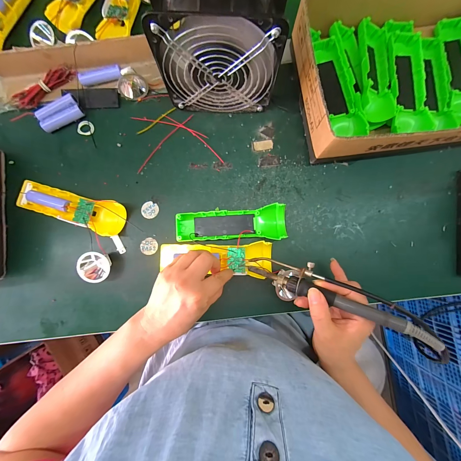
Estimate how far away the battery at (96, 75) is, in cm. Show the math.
Edges: (78, 80), (120, 71)
Physical span ≈ 6.9 cm
Span in the image = √((120 - 78)² + (80 - 71)²) = 43 px
Focal length ≈ 220 px
Distance = focal length · physical span / span in the image = 220 · 6.9 / 43 = 35.3 cm
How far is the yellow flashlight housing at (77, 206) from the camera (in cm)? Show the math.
Edges: (21, 187), (125, 225)
Physical span ≈ 16.5 cm
Span in the image = √((125 - 21)² + (225 - 187)²) = 111 px
Distance = focal length · physical span / span in the image = 220 · 16.5 / 111 = 32.7 cm
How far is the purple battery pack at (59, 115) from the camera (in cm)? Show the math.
Edges: (39, 125), (78, 104)
Physical span ≈ 7.0 cm
Span in the image = √((78 - 39)² + (125 - 104)²) = 44 px
Distance = focal length · physical span / span in the image = 220 · 7.0 / 44 = 35.0 cm
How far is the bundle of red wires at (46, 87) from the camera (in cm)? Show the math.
Edges: (16, 107), (72, 68)
Physical span ≈ 10.9 cm
Span in the image = √((72 - 16)² + (107 - 68)²) = 68 px
Distance = focal length · physical span / span in the image = 220 · 10.9 / 68 = 35.3 cm
